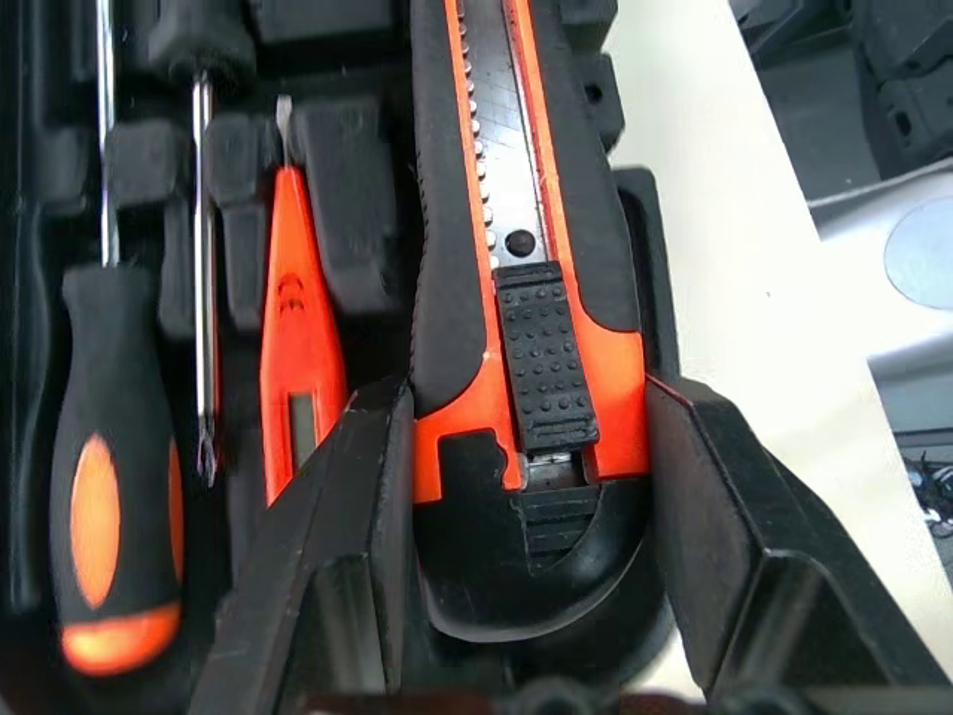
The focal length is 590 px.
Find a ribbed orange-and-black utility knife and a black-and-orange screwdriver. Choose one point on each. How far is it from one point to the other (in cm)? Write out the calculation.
Ribbed orange-and-black utility knife: at (514, 298), depth ≈ 10.0 cm
Black-and-orange screwdriver: at (112, 477), depth ≈ 11.0 cm
Difference in the image plane ≈ 8.2 cm
Depth difference = 11.0 − 10.0 = 1.0 cm
Total distance = √(difference in the image plane² + depth difference²) = √(8.2² + 1.0²) = 8.3 cm
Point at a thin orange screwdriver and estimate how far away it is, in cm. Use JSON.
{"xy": [300, 350], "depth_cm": 11.3}
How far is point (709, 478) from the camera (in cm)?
7.0
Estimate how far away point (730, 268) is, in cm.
14.0
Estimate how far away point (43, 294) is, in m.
0.123
